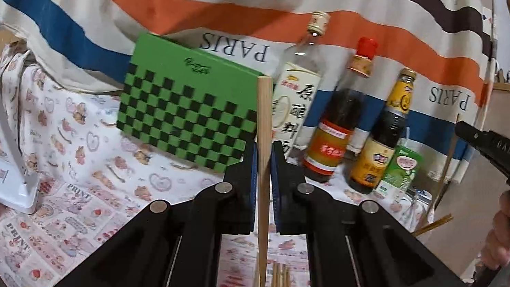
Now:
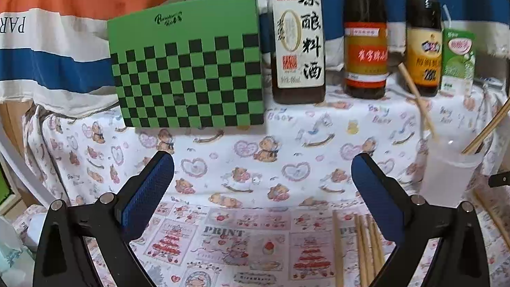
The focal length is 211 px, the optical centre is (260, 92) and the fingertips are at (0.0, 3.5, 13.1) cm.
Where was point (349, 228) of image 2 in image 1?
[267, 270]
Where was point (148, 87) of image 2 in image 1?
[153, 109]
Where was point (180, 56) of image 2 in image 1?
[193, 101]
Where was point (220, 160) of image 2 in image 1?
[185, 186]
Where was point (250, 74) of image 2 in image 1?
[240, 139]
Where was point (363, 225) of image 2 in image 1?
[279, 271]
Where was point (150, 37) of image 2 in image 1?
[174, 72]
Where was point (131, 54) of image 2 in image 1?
[150, 75]
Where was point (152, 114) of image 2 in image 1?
[146, 130]
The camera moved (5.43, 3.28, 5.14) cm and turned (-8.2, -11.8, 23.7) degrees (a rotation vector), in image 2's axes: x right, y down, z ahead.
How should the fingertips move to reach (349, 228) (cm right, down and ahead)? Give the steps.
Same point in image 1: (267, 270)
Lens distortion: too large to triangulate
Depth by eye: about 21.4 cm
Right of the camera: about 11.4 cm
Down from the camera: about 17.7 cm
Offset = (right, down, depth) - fingertips = (11.4, 17.7, 21.4) - (0.0, 3.5, 13.1) = (11.4, 14.2, 8.3) cm
Would closing now pinch that exact spot? no
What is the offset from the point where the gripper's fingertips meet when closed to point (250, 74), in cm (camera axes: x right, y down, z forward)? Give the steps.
Same point in image 1: (240, 139)
Lens distortion: small
Corrected for the turn = (240, 139) rotated by (8.2, 11.8, -23.7) degrees = (297, 104)
Parallax in x = 297 - 250 = 47 px
Pixels from centre = 297 - 260 = 37 px
Depth = (focal length * move right - pixels from centre * move ahead) / parallax = (211 * 5.43 - 37 * 5.14) / 47 = (1145.73 - 190.18) / 47 = 955.55 / 47 = 20.3 cm
Right of the camera = (x - centre x) * depth / focal length = (250 - 260) * 20.3 / 211 = -1.0 cm
Down from the camera = (y - centre y) * depth / focal length = (74 - 92) * 20.3 / 211 = -1.7 cm
Offset = (right, down, depth) - fingertips = (-1.0, -1.7, 20.3) - (0.0, 3.5, 13.1) = (-1.0, -5.2, 7.2) cm
Would closing now pinch that exact spot? no
